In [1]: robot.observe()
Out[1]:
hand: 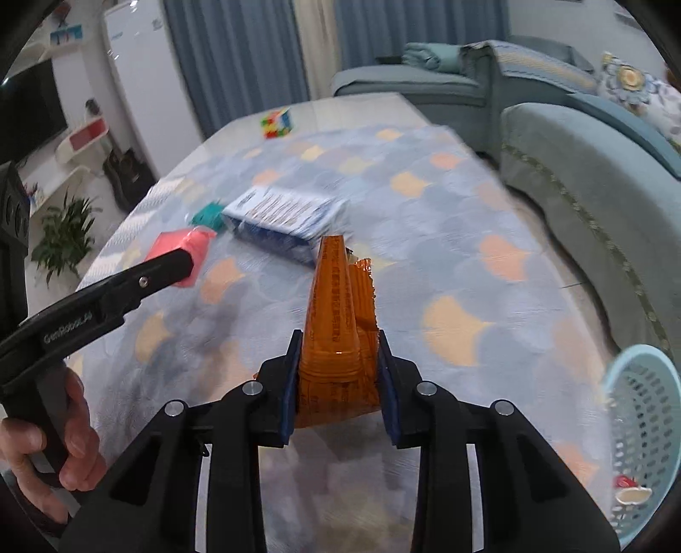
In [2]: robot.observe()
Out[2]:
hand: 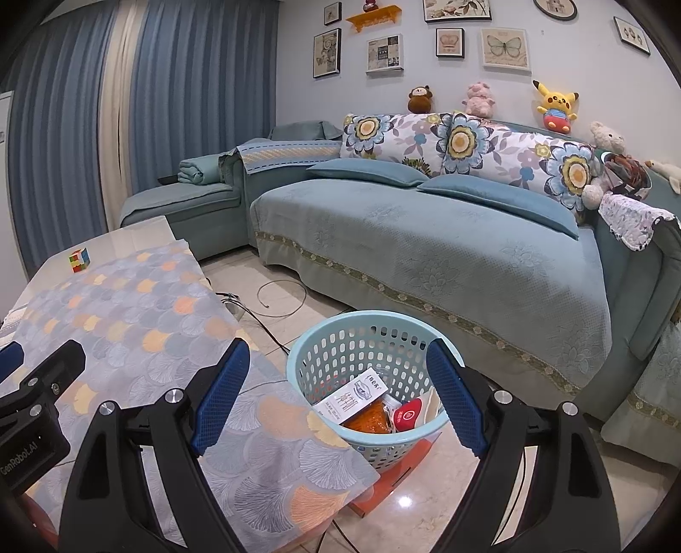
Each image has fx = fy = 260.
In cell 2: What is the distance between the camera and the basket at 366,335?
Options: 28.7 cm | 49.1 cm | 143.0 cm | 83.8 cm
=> 49.1 cm
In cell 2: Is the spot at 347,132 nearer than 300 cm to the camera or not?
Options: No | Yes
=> Yes
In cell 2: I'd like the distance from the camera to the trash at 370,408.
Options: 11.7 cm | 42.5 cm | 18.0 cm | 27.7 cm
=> 42.5 cm
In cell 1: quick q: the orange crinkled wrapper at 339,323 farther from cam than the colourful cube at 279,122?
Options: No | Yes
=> No
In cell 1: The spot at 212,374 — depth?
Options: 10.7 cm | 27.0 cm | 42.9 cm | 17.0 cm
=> 17.0 cm
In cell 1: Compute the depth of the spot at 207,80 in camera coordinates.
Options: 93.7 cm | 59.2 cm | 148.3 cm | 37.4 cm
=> 148.3 cm
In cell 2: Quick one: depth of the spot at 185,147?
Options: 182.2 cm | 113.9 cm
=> 182.2 cm
